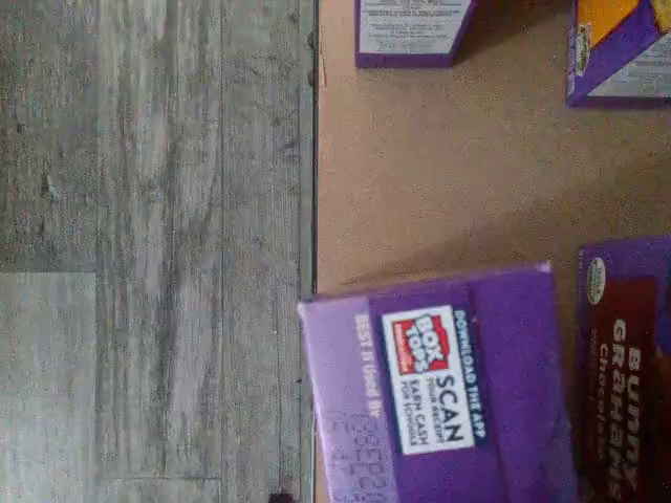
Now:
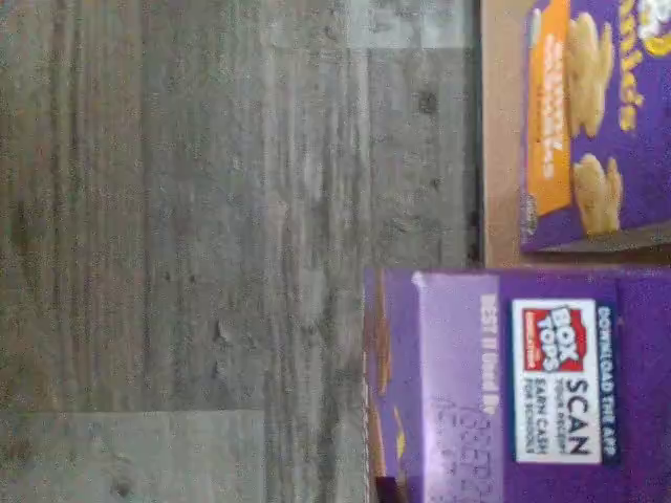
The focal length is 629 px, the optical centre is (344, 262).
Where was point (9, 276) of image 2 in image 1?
out of view
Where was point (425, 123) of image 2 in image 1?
out of view
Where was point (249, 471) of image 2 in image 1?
[78, 338]
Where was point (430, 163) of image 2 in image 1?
out of view
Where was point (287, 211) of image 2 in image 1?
[125, 53]
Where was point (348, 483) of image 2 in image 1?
[188, 354]
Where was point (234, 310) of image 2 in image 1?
[64, 163]
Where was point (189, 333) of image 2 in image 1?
[14, 187]
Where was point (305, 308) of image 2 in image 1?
[144, 162]
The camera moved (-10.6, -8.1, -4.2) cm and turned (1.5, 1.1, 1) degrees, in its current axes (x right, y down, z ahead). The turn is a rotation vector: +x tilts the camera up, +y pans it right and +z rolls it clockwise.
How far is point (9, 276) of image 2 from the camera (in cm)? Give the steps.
Match in image 1: out of view, so can't triangulate
Depth by eye ≈ 43.2 cm
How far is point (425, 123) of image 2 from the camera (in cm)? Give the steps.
Match in image 1: out of view, so can't triangulate
Depth by eye ≈ 44.1 cm
